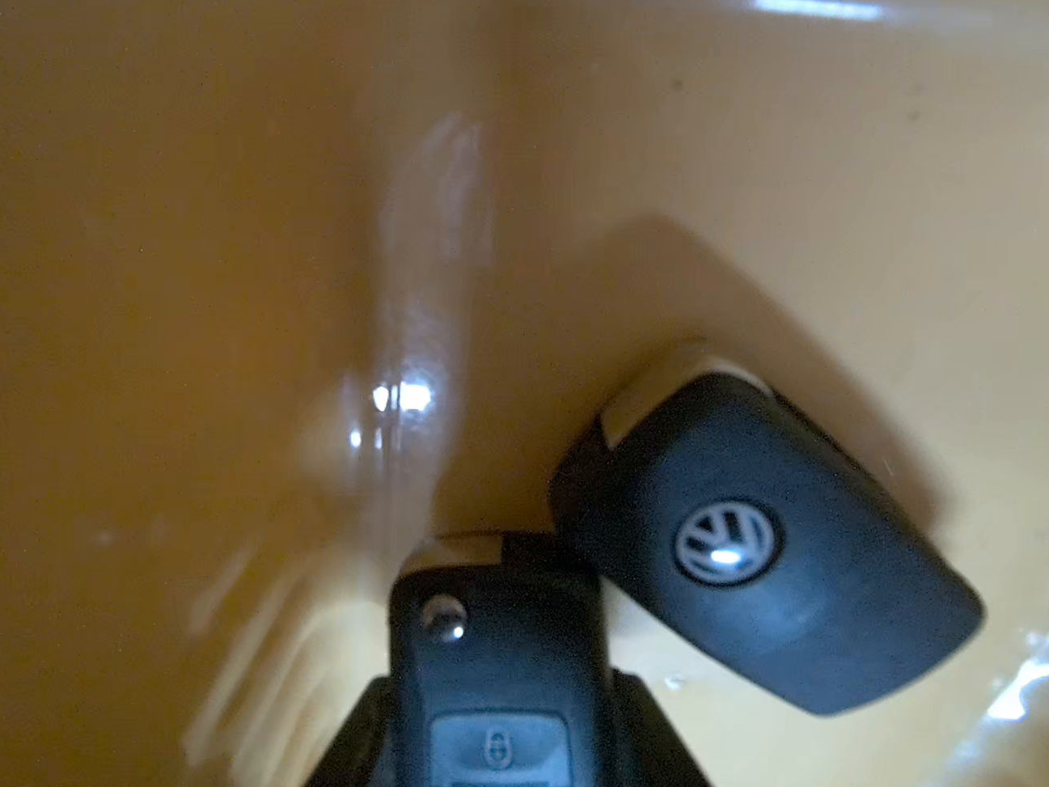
depth of the black car key near column 497, row 742
Roughly is fine. Answer in a sentence. The black car key near column 497, row 742 sits 8 cm from the camera.
depth of the badged key near column 766, row 548
Roughly is fine. Answer in a sentence. The badged key near column 766, row 548 sits 8 cm from the camera.
width check, the badged key near column 766, row 548 vs 7 cm: is it wider
(Y/N) N
From the image, estimate how long the badged key near column 766, row 548 really is. Roughly is fine. Answer in a sentence. Based on the photo, the length of the badged key near column 766, row 548 is estimated at 6 cm.
